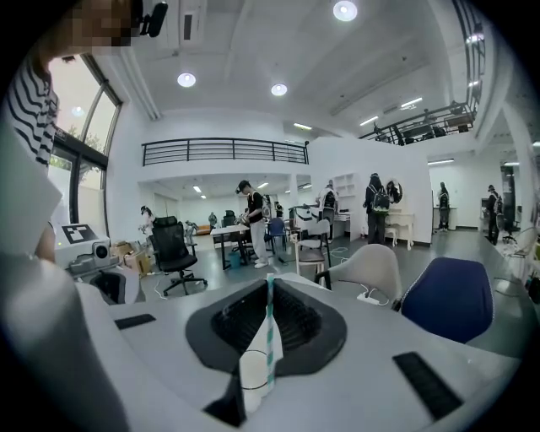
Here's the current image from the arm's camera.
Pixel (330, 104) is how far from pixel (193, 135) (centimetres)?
583.1 cm
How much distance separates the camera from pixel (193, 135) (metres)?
3.385 m
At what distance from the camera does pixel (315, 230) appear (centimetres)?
222.3 cm
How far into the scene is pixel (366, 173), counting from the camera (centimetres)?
281.8 cm
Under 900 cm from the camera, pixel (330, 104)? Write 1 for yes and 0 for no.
1
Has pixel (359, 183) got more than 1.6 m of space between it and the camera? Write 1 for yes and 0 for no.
1
